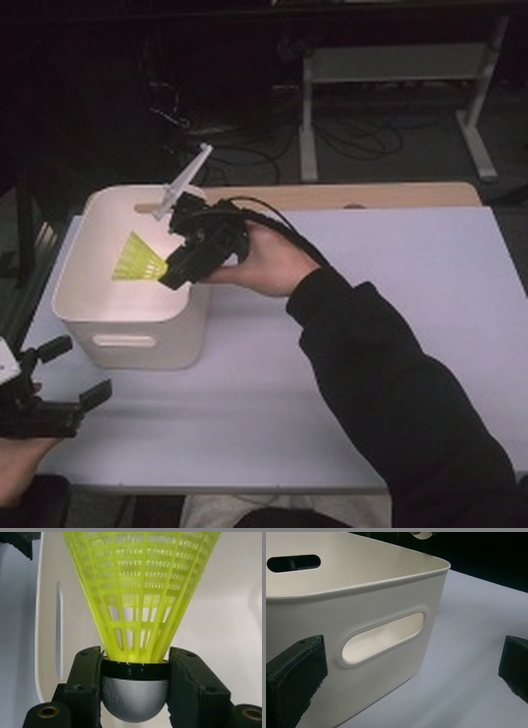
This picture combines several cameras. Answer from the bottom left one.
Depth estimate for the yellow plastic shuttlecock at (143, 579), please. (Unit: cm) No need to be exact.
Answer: Around 8 centimeters.
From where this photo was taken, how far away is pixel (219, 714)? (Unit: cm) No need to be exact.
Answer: The camera is 7 centimeters from pixel (219, 714).
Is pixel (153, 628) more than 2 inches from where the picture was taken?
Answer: yes
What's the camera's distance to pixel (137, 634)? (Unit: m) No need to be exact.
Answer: Looks like 0.09 meters.
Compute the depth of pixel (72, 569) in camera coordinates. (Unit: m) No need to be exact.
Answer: 0.25 meters, roughly.
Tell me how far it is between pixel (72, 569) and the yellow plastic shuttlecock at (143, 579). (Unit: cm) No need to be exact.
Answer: Around 18 centimeters.
